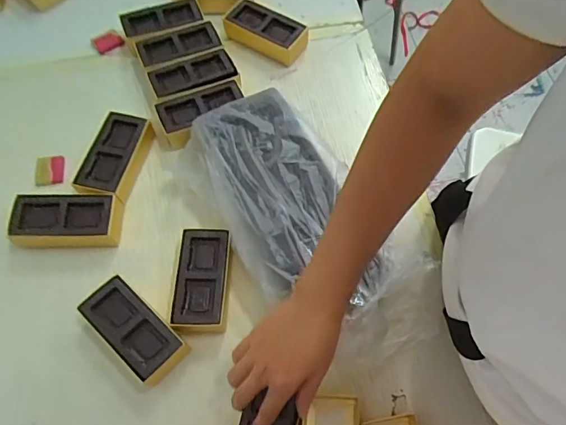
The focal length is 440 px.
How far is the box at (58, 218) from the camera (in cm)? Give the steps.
Edge pixels: (8, 220), (122, 220)
Actual size: about 13.3 cm
Size in pixels = 122 - 8 = 114 px
Depth = focal length * actual size / size in pixels = 440 * 13.3 / 114 = 51.3 cm
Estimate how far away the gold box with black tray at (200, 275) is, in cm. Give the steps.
Edge pixels: (204, 229), (196, 332)
Actual size: about 11.7 cm
Size in pixels = sqrt((204 - 196)^2 + (332 - 229)^2) = 103 px
Depth = focal length * actual size / size in pixels = 440 * 11.7 / 103 = 50.0 cm
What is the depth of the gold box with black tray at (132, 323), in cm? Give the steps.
Edge pixels: (94, 291), (171, 369)
Actual size: about 11.6 cm
Size in pixels = sqrt((171 - 94)^2 + (369 - 291)^2) = 110 px
Depth = focal length * actual size / size in pixels = 440 * 11.6 / 110 = 46.4 cm
